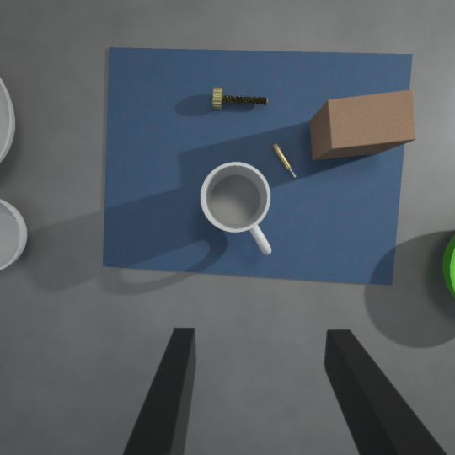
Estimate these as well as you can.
Could you work out how far sideways the hand has to go to line up with the bolt (cm)?
Answer: Left by 0.5 cm.
How far am I from the surface at <377, 345>, measured at the fingertips?
1) 36.7 cm
2) 22.0 cm
Answer: 1)
From the wrist cam's point of view, where is the plug relative to the gripper's aim, horizontally and vertically?
1) right by 5.5 cm, then up by 4.4 cm
2) right by 5.5 cm, then down by 4.4 cm
3) left by 5.5 cm, then down by 4.4 cm
4) left by 5.5 cm, then up by 4.4 cm
Answer: 1)
teleop check: sideways distance from claw to the box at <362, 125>?
1) right by 11.8 cm
2) left by 11.8 cm
Answer: 1)
Operator check: the surface at <177, 8> left or right of TCP?
1) right
2) left
Answer: 2)
Is the gap between the fingertips and the mug smaller than 10 cm?
1) No
2) Yes
Answer: 1)
Tell me whether the box is above or below the gripper axis in the wrist view, and how far.
1) up by 8.0 cm
2) down by 8.0 cm
Answer: 1)
